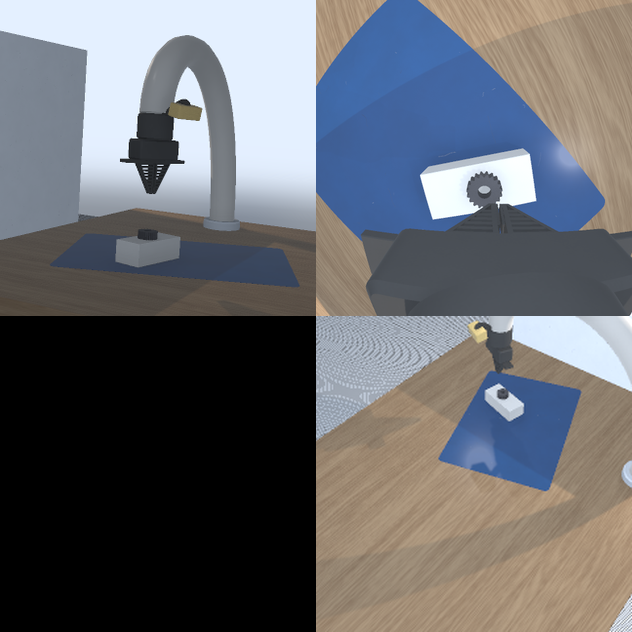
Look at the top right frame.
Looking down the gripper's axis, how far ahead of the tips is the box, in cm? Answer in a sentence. The forward offset of the box from the gripper's fingertips along the gripper's axis is 8.5 centimetres.
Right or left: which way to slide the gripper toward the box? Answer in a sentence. Measured against the claw, the box lies left.
